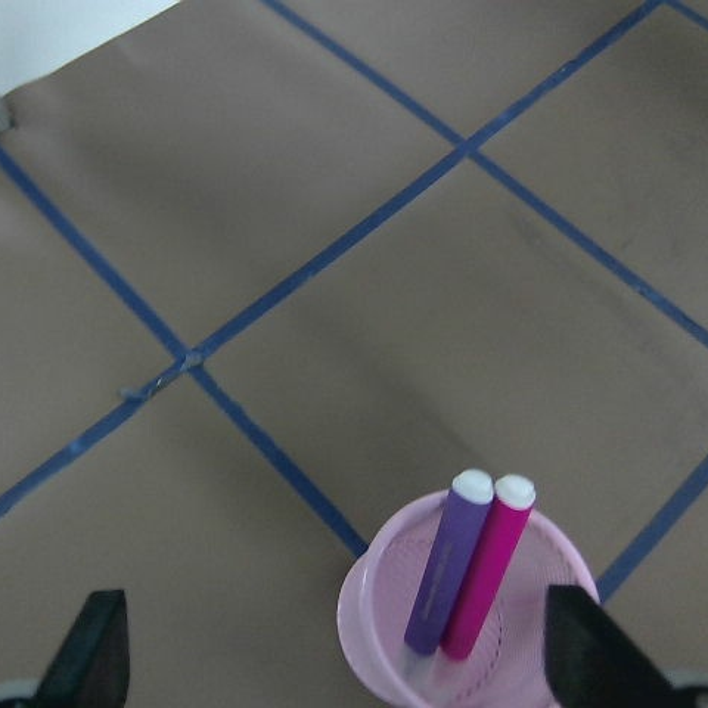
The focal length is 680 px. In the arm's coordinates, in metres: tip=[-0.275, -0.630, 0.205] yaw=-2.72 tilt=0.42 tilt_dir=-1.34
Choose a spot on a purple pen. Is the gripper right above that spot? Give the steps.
Purple pen: at (469, 497)
Going straight down, the gripper lands at: (275, 582)
Offset right in the picture ≈ 0.064 m
Offset up in the picture ≈ 0.031 m
Picture right, in the arm's axes = (cos(yaw), sin(yaw)) = (cos(-2.72), sin(-2.72)) = (-0.912, -0.409)
Picture up, in the arm's axes = (-sin(yaw), cos(yaw)) = (0.409, -0.912)
Move = offset right × picture right + offset up × picture up = 0.064 × (-0.912, -0.409) + 0.031 × (0.409, -0.912) = (-0.046, -0.054) m
New position = tip + move = (-0.275, -0.630) + (-0.046, -0.054) = (-0.321, -0.684) m
Distance to move = √((-0.046)² + (-0.054)²) = 0.071 m
Lined up (within 0.02 m)? 0.071 ≥ 0.02, so no
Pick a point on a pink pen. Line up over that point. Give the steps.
Pink pen: at (515, 494)
Going straight down, the gripper lands at: (275, 582)
Offset right in the picture ≈ 0.081 m
Offset up in the picture ≈ 0.032 m
Picture right, in the arm's axes = (cos(yaw), sin(yaw)) = (cos(-2.72), sin(-2.72)) = (-0.912, -0.409)
Picture up, in the arm's axes = (-sin(yaw), cos(yaw)) = (0.409, -0.912)
Move = offset right × picture right + offset up × picture up = 0.081 × (-0.912, -0.409) + 0.032 × (0.409, -0.912) = (-0.061, -0.062) m
New position = tip + move = (-0.275, -0.630) + (-0.061, -0.062) = (-0.336, -0.692) m
Distance to move = √((-0.061)² + (-0.062)²) = 0.087 m
Lined up to begin with (within 0.02 m)? 0.087 ≥ 0.02, so no
